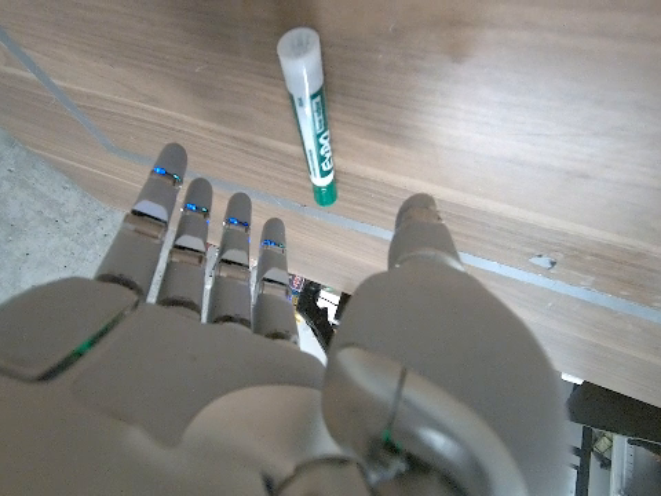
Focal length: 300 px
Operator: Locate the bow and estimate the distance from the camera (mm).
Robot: Bow not found
